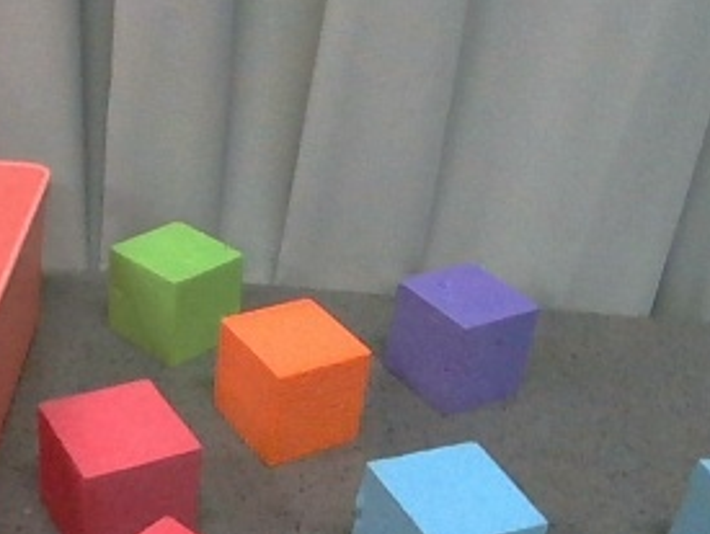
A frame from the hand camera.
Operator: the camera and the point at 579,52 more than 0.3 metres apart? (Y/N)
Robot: Y
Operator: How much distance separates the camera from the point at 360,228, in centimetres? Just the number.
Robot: 71.5
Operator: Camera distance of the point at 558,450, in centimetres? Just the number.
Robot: 61.1
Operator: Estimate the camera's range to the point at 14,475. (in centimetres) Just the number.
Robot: 50.7
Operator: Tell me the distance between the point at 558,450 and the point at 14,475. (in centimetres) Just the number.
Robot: 30.8
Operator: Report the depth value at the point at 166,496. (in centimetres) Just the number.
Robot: 46.2
